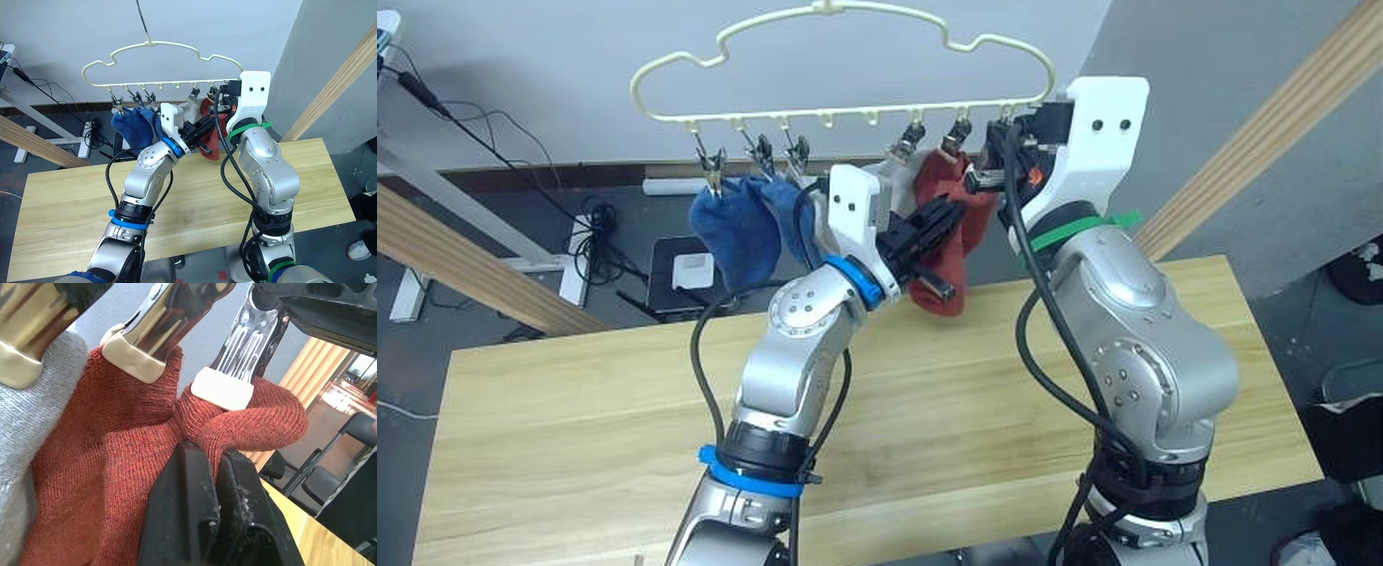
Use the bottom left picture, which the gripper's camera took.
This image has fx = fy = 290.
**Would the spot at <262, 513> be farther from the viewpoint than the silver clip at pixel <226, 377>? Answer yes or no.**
no

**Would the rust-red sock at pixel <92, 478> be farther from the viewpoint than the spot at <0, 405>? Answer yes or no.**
yes

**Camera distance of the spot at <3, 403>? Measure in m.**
It's about 0.069 m away.

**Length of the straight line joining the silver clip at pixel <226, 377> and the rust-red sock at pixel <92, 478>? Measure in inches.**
Close to 2.6 in.

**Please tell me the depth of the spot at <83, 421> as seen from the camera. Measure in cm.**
The camera is 10.9 cm from the spot at <83, 421>.

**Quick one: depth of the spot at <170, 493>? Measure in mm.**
70 mm.

